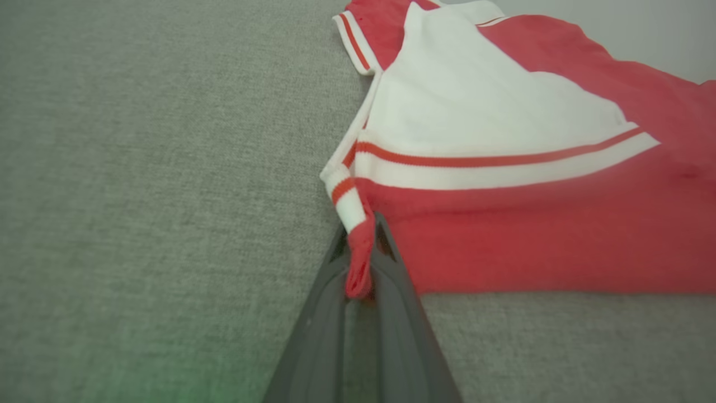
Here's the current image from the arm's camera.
[request] Which object, point (508, 100) or point (261, 200), has more distance to the camera?
[reply] point (508, 100)
[request] Find the distance between point (181, 265) and the camera.
[reply] 0.087 meters
[request] which one is more distant point (113, 279) or point (529, 27)
[reply] point (529, 27)
